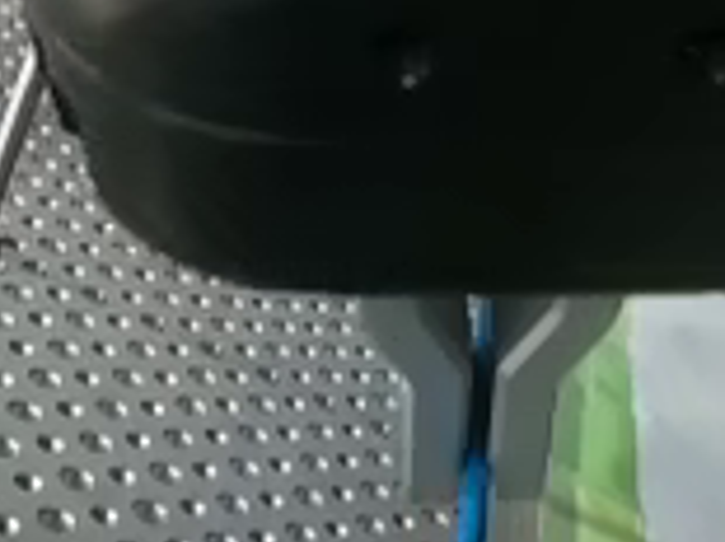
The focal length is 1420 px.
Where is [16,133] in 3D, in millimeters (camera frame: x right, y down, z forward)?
(-102, -40, 425)

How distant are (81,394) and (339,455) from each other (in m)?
0.083

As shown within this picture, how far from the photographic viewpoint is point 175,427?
1.305 feet

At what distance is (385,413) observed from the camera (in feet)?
1.532

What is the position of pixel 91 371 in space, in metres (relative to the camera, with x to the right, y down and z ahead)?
(-0.077, 0.029, 0.405)

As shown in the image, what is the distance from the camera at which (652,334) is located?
0.673 m

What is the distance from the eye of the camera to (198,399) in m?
0.418

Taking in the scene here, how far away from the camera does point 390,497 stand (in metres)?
0.418

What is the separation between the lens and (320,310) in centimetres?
51.8

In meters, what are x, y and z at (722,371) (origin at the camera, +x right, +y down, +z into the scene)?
(0.172, 0.048, 0.679)

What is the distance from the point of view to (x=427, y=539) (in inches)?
15.99

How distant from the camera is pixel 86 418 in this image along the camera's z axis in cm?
38.0

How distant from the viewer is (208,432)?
0.405 m
